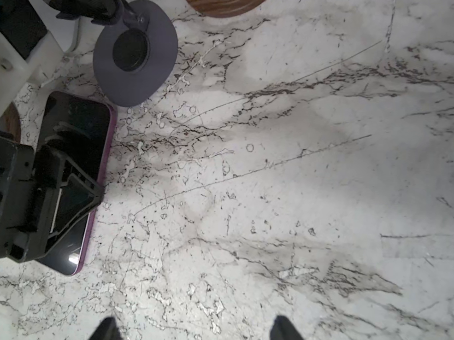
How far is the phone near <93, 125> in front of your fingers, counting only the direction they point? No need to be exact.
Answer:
About 20 centimeters
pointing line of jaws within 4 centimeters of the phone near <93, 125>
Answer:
No
